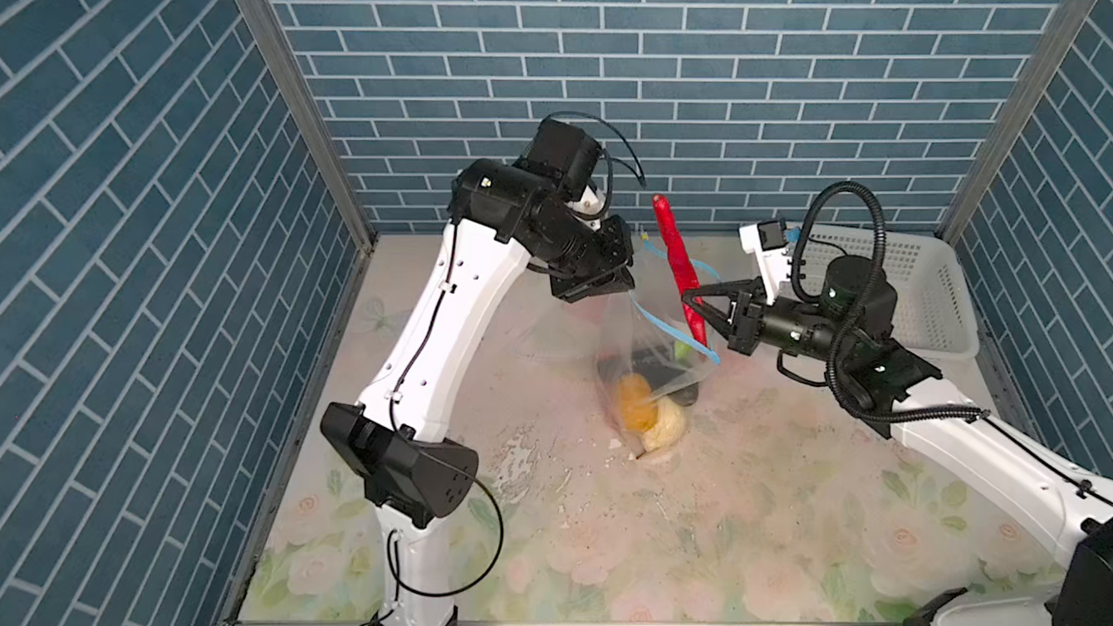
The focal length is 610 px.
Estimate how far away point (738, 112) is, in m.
1.048
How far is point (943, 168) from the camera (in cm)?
115.3
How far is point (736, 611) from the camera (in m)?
0.803
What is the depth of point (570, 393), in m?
1.011
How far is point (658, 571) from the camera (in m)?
0.832
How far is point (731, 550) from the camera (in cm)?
85.2
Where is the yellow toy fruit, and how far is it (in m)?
(635, 406), 0.862 m
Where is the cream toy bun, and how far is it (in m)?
(669, 424), 0.902 m
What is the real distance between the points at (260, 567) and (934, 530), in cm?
94.0
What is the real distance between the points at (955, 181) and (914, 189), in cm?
7.3
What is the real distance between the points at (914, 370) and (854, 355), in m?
0.058
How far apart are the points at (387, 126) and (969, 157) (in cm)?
105.6
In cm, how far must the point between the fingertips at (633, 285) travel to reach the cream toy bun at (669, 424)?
25.8
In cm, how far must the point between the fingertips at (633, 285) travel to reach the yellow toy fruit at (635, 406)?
20.1
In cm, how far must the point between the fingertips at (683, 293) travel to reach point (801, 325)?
14.5
